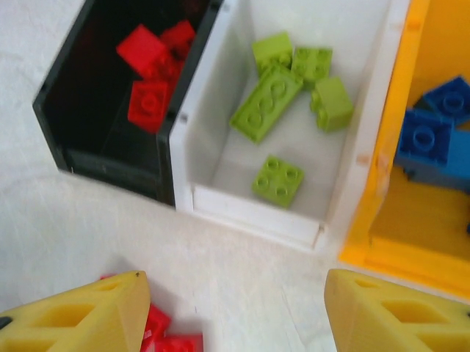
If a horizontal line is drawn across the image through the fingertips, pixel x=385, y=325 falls below it.
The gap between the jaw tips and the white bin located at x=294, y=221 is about 10 cm.
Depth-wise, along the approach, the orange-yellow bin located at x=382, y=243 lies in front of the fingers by 7 cm.
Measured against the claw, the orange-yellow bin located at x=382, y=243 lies right.
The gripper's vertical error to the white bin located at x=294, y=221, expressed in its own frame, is 4 cm down.
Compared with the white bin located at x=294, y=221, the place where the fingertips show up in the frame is lower.
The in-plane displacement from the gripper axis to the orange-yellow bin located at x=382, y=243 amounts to 9 cm to the right and 4 cm down.
